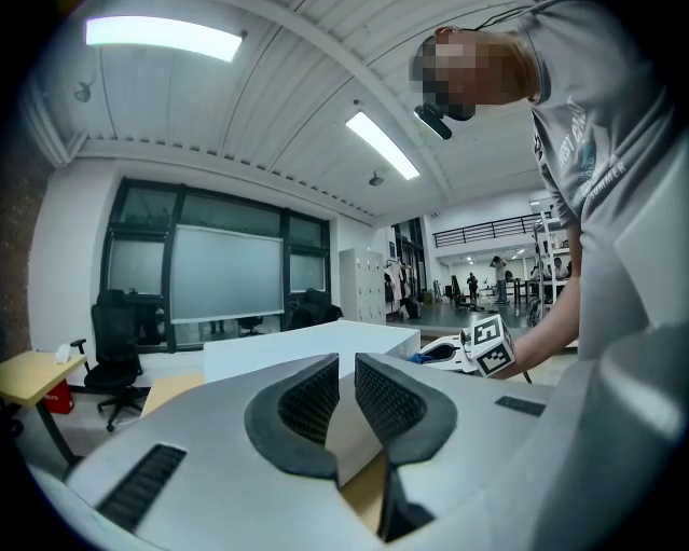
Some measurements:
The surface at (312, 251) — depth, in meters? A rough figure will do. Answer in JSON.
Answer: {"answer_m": 3.15}
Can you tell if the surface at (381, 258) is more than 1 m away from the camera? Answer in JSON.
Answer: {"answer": true}
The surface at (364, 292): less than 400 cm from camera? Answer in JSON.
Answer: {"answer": true}
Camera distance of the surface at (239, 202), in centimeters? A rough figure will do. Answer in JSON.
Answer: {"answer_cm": 229}
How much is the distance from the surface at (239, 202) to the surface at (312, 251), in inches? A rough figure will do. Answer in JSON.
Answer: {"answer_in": 62}
